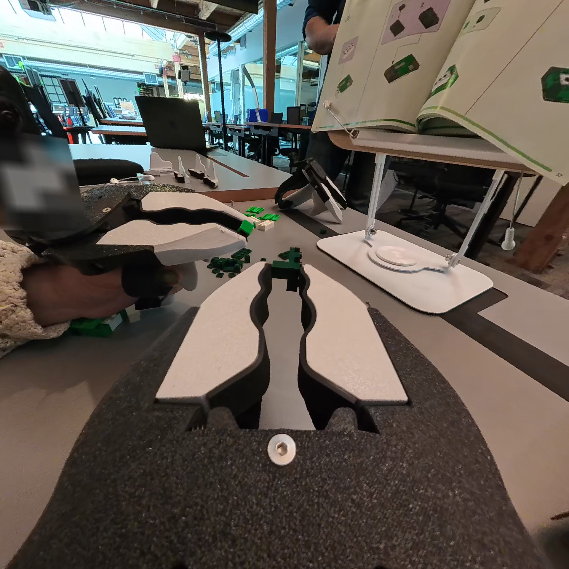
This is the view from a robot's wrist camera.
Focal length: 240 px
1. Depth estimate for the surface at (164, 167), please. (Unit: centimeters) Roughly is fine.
69 cm
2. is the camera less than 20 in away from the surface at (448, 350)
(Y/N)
Y
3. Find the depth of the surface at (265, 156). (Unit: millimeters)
3910 mm
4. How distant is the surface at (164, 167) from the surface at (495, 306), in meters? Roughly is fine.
0.81 m
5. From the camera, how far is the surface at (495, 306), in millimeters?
294 mm
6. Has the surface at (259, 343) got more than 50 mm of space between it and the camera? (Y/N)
Y
